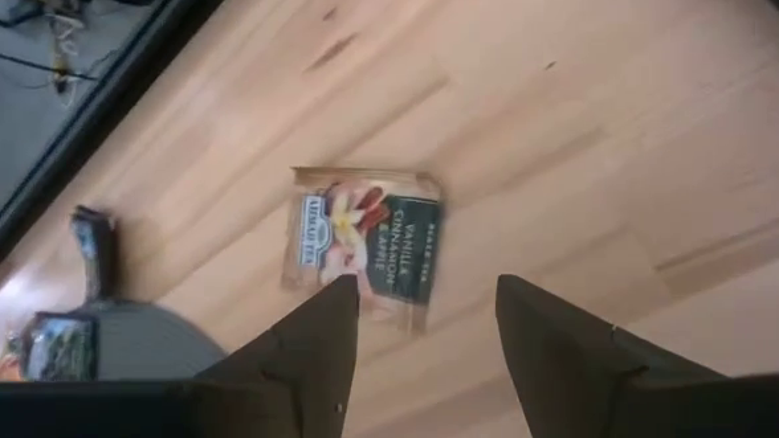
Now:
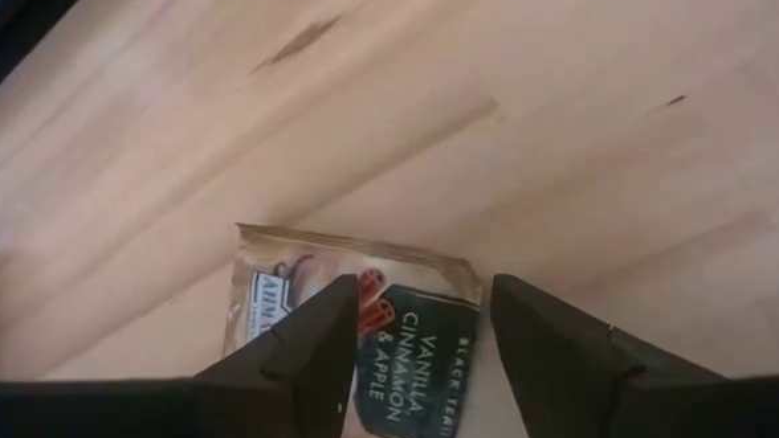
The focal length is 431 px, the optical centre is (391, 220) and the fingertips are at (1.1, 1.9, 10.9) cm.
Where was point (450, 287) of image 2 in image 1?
[422, 192]
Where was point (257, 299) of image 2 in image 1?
[306, 213]
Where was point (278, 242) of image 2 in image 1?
[319, 177]
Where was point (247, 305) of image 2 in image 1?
[299, 217]
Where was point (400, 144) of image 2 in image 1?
[393, 109]
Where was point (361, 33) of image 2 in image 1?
[368, 44]
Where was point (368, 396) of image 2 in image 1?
[375, 268]
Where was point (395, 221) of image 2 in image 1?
[390, 157]
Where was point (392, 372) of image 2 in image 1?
[388, 250]
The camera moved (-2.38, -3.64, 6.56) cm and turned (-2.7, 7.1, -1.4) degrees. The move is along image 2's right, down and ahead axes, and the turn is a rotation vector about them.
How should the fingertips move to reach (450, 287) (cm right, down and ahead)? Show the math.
In image 1: (422, 192)
Lens distortion: small
With the camera's turn undone = (422, 192) rotated by (2.7, -7.1, 1.4) degrees = (369, 172)
Shift in y = 172 − 287 = -115 px
Pixels from centre = 172 − 220 = -48 px
Depth = (focal length × move down − pixels from centre × move ahead) / shift = (431 × (-3.64) − (-48) × 6.56) / (-115) = (-1568.84 − (-314.88)) / (-115) = -1253.96 / (-115) = 10.9 cm
Right of the camera = (x − centre x) × depth / focal length = (450 − 391) × 10.9 / 431 = 1.5 cm
Down from the camera = (y − centre y) × depth / focal length = (287 − 220) × 10.9 / 431 = 1.7 cm
From the fingertips = (right, down, depth) − fingertips = (1.5, 1.7, 10.9) − (1.1, 1.9, 10.9) = (0.4, -0.2, 0.0) cm
Would closing now pinch that exact spot? yes
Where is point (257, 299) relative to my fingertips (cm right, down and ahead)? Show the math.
In image 1: (306, 213)
Lens distortion: small
With the camera's turn undone = (306, 213) rotated by (2.7, -7.1, 1.4) degrees = (249, 189)
Shift in y = 189 − 299 = -110 px
Pixels from centre = 189 − 220 = -31 px
Depth = (focal length × move down − pixels from centre × move ahead) / shift = (431 × (-3.64) − (-31) × 6.56) / (-110) = (-1568.84 − (-203.36)) / (-110) = -1365.48 / (-110) = 12.4 cm
Right of the camera = (x − centre x) × depth / focal length = (257 − 391) × 12.4 / 431 = -3.9 cm
Down from the camera = (y − centre y) × depth / focal length = (299 − 220) × 12.4 / 431 = 2.3 cm
From the fingertips = (right, down, depth) − fingertips = (-3.9, 2.3, 12.4) − (1.1, 1.9, 10.9) = (-5.0, 0.4, 1.5) cm
Would closing now pinch that exact spot? maybe
